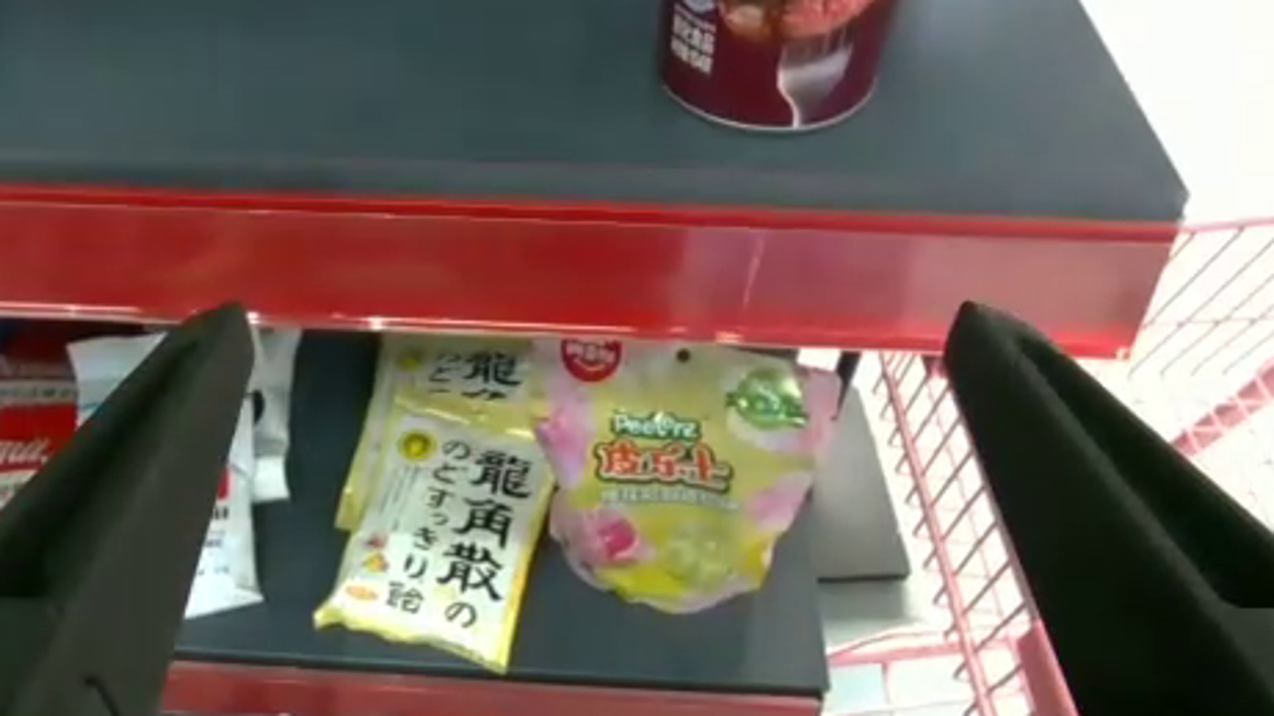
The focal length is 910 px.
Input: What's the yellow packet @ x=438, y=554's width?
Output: 11.9 cm
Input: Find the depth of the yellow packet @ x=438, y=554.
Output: 60.7 cm
